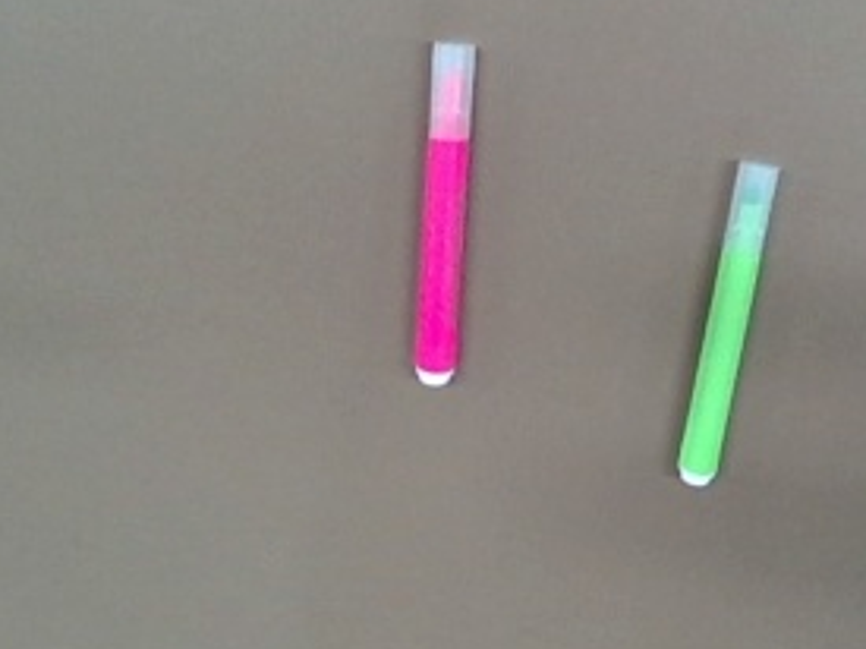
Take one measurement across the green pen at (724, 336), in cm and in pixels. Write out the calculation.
Physical size ≈ 13.0 cm
Edge pixels: (694, 486), (759, 165)
Size in pixels = √((759 - 694)² + (486 - 165)²) = 328 px
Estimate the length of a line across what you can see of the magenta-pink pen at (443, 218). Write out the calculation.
Physical size ≈ 13.2 cm
Edge pixels: (435, 386), (453, 43)
Size in pixels = √((453 - 435)² + (386 - 43)²) = 343 px
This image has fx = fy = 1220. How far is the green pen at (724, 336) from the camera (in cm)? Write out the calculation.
Distance from the camera = focal length × physical size / size in pixels = 1220 × 13.0 / 328 = 48.4 cm
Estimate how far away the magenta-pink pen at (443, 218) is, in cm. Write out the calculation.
Distance from the camera = focal length × physical size / size in pixels = 1220 × 13.2 / 343 = 47.0 cm
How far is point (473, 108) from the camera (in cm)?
46.1
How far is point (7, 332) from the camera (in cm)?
47.5
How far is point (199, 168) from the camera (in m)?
0.46
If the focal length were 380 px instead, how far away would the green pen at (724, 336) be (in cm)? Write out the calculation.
Distance from the camera = focal length × physical size / size in pixels = 380 × 13.0 / 328 = 15.1 cm
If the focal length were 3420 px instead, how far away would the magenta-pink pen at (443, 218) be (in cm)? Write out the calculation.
Distance from the camera = focal length × physical size / size in pixels = 3420 × 13.2 / 343 = 131.6 cm
